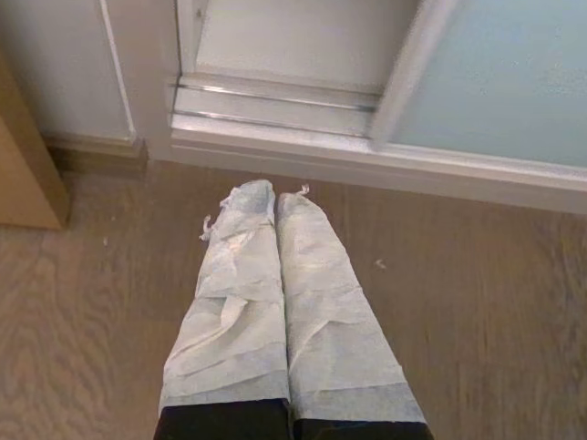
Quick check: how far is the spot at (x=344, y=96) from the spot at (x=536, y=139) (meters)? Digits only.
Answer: 0.245
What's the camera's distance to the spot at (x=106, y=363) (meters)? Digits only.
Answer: 0.695
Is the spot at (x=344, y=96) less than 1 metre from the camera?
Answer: yes
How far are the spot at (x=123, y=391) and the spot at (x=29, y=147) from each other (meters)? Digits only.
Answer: 0.308
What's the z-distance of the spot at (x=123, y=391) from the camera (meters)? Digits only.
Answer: 0.685
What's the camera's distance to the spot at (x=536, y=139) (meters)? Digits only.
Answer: 0.772
